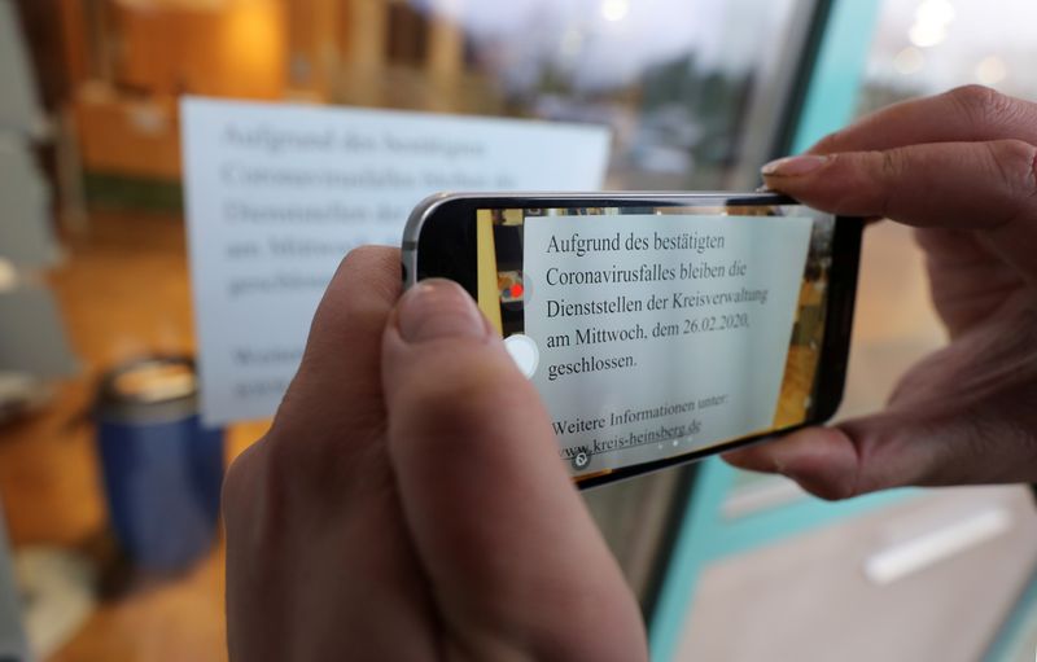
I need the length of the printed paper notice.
Roughly 26.5 cm
